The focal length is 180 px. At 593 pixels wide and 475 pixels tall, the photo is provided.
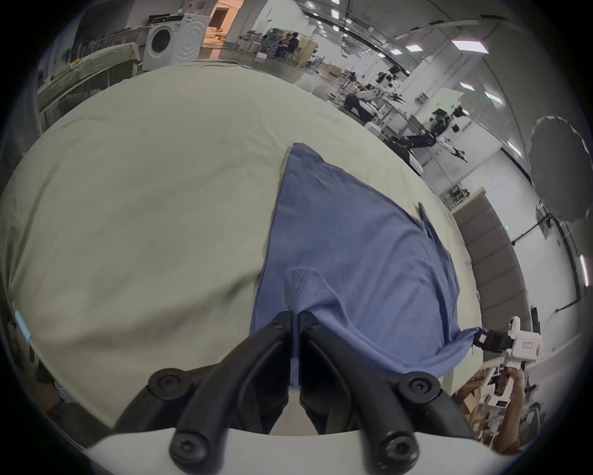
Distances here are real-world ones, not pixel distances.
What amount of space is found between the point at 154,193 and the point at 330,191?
10.25 inches

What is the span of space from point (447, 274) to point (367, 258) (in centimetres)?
41.2

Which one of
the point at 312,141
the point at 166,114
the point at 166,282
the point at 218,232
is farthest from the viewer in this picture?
the point at 312,141

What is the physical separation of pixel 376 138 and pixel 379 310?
899 mm

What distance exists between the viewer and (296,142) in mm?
337

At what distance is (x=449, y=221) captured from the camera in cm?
83.8

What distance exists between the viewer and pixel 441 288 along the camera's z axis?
12.86 inches

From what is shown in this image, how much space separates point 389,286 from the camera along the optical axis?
0.743ft

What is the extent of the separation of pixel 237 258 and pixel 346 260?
141 millimetres

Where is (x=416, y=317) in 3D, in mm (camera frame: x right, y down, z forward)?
(220, 145, 253)

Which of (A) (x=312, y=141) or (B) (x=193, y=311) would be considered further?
(A) (x=312, y=141)

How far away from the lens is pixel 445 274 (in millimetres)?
406

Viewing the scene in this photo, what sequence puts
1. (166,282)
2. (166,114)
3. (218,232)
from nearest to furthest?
1. (166,282)
2. (218,232)
3. (166,114)

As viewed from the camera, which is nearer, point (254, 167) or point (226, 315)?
point (226, 315)

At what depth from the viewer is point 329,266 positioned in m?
0.211

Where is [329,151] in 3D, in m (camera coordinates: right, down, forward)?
(0.079, -0.210, 0.386)

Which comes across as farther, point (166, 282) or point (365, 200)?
point (365, 200)

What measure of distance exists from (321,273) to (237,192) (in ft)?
0.467

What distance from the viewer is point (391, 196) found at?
44.1 centimetres

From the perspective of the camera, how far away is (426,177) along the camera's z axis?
102.38 inches

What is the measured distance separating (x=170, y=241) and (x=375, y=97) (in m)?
4.277

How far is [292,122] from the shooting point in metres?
0.385

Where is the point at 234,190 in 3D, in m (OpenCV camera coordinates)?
(-0.077, -0.060, 0.207)
